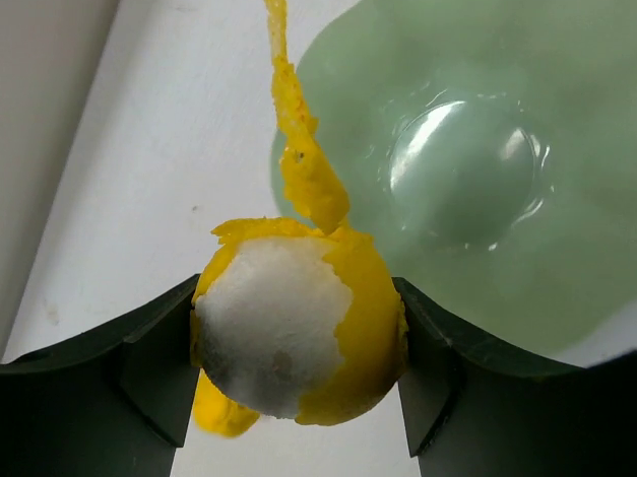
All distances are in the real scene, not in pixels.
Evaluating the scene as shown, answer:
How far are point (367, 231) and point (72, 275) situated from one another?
352mm

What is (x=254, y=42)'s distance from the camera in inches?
12.39

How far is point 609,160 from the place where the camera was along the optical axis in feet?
0.766

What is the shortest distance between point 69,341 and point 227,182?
0.899ft

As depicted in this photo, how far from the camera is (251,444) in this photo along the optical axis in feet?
1.271

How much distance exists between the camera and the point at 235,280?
4.37 inches

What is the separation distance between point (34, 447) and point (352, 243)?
84 mm

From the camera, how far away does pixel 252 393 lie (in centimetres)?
10.9

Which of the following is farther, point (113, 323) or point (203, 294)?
point (203, 294)

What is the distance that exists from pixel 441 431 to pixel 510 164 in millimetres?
223

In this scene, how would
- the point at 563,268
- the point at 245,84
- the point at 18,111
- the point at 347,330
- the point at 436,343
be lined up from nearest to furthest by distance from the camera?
the point at 436,343 → the point at 347,330 → the point at 563,268 → the point at 245,84 → the point at 18,111

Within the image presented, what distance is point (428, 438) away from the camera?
0.093m

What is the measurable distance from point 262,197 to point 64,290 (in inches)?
11.39

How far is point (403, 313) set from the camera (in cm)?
11.7

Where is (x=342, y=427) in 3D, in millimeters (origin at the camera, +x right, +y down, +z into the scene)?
(21, 165, 344)

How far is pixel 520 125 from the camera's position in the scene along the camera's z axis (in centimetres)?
25.4

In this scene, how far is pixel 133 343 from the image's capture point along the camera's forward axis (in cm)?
8.6

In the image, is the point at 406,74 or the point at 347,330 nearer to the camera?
the point at 347,330

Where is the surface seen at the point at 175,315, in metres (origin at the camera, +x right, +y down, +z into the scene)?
(-0.040, 0.021, 0.110)

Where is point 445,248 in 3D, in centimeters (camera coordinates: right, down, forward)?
(9.0, 0.7, 28.4)

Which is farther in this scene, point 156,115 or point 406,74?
point 156,115

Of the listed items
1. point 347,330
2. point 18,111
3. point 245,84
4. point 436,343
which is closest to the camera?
point 436,343

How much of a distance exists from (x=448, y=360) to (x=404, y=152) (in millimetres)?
226
